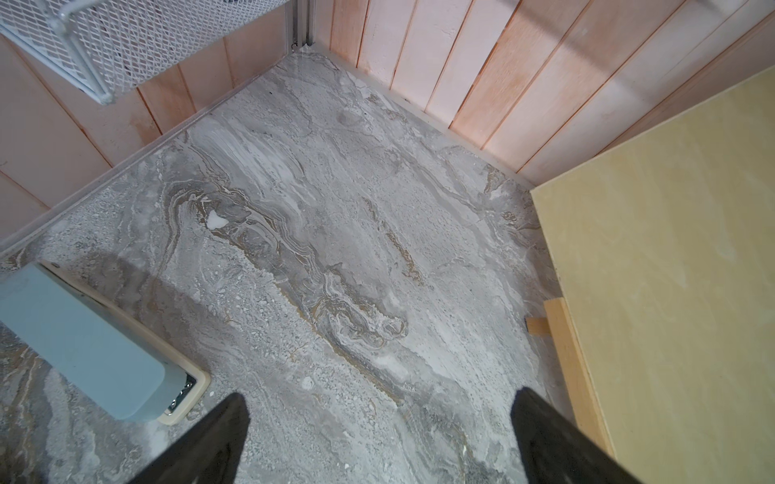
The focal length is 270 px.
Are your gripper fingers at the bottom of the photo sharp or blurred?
Blurred, out of focus
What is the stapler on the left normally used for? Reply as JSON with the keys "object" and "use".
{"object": "stapler", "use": "fastening sheets of paper together"}
How far in front of the end effector tip, along its axis, is the blue-grey stapler at x=84, y=335?
68 mm.
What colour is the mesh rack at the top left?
White
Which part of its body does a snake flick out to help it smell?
A snake flicks out its tongue to help it smell.
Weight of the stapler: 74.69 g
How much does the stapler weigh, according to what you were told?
The stapler weighs 74.69 g.
Which way should the end effector shift to line up with the blue-grey stapler at x=84, y=335, left or right?
Left.
